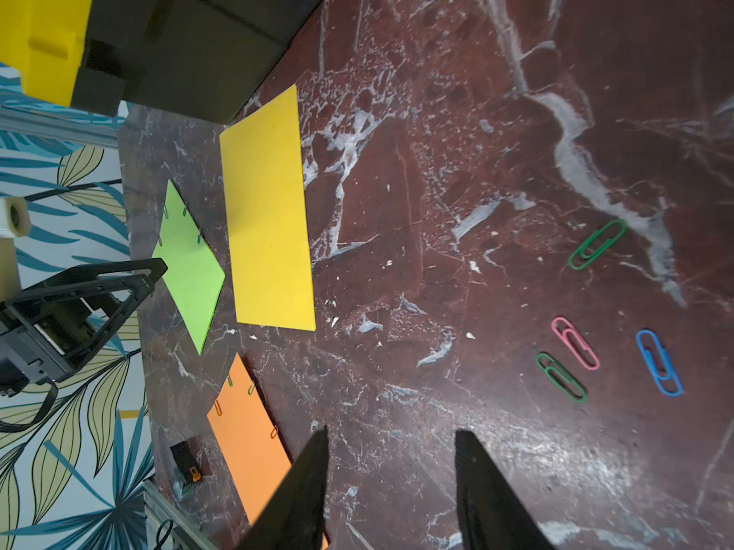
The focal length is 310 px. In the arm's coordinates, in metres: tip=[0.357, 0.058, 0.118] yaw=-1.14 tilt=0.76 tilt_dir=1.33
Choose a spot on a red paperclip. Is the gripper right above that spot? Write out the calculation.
Red paperclip: at (569, 331)
Going straight down, the gripper lands at: (501, 359)
Gap right in the image ≈ 0.035 m
Gap up in the image ≈ 0.021 m
Image right, in the arm's axes = (cos(yaw), sin(yaw)) = (cos(-1.14), sin(-1.14)) = (0.418, -0.909)
Image up, in the arm's axes = (-sin(yaw), cos(yaw)) = (0.909, 0.418)
Move = gap right × image right + gap up × image up = 0.035 × (0.418, -0.909) + 0.021 × (0.909, 0.418) = (0.034, -0.023) m
Goal = tip + move = (0.357, 0.058) + (0.034, -0.023) = (0.391, 0.035) m
Length of the move = √(0.034² + (-0.023)²) = 0.041 m
Lined up (within 0.02 m)? 0.041 ≥ 0.02, so no
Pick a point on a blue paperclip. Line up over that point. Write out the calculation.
Blue paperclip: at (646, 352)
Going straight down, the gripper lands at: (501, 359)
Gap right in the image ≈ 0.066 m
Gap up in the image ≈ 0.016 m
Image right, in the arm's axes = (cos(yaw), sin(yaw)) = (cos(-1.14), sin(-1.14)) = (0.418, -0.909)
Image up, in the arm's axes = (-sin(yaw), cos(yaw)) = (0.909, 0.418)
Move = gap right × image right + gap up × image up = 0.066 × (0.418, -0.909) + 0.016 × (0.909, 0.418) = (0.042, -0.053) m
Goal = tip + move = (0.357, 0.058) + (0.042, -0.053) = (0.399, 0.005) m
Length of the move = √(0.042² + (-0.053)²) = 0.068 m
Lined up to begin with (within 0.02 m)? 0.068 ≥ 0.02, so no
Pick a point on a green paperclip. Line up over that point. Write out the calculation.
Green paperclip: at (567, 379)
Going straight down, the gripper lands at: (501, 359)
Gap right in the image ≈ 0.034 m
Gap up in the image ≈ -0.002 m
Image right, in the arm's axes = (cos(yaw), sin(yaw)) = (cos(-1.14), sin(-1.14)) = (0.418, -0.909)
Image up, in the arm's axes = (-sin(yaw), cos(yaw)) = (0.909, 0.418)
Move = gap right × image right + gap up × image up = 0.034 × (0.418, -0.909) + (-0.002) × (0.909, 0.418) = (0.012, -0.032) m
Goal = tip + move = (0.357, 0.058) + (0.012, -0.032) = (0.369, 0.026) m
Length of the move = √(0.012² + (-0.032)²) = 0.034 m
Lined up to begin with (within 0.02 m)? 0.034 ≥ 0.02, so no
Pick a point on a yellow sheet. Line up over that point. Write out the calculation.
Yellow sheet: at (261, 151)
Going straight down, the gripper lands at: (501, 359)
Gap right in the image ≈ -0.246 m
Gap up in the image ≈ 0.159 m
Image right, in the arm's axes = (cos(yaw), sin(yaw)) = (cos(-1.14), sin(-1.14)) = (0.418, -0.909)
Image up, in the arm's axes = (-sin(yaw), cos(yaw)) = (0.909, 0.418)
Move = gap right × image right + gap up × image up = -0.246 × (0.418, -0.909) + 0.159 × (0.909, 0.418) = (0.042, 0.290) m
Goal = tip + move = (0.357, 0.058) + (0.042, 0.290) = (0.399, 0.348) m
Length of the move = √(0.042² + 0.290²) = 0.293 m
Lined up to begin with (within 0.02 m)? 0.293 ≥ 0.02, so no
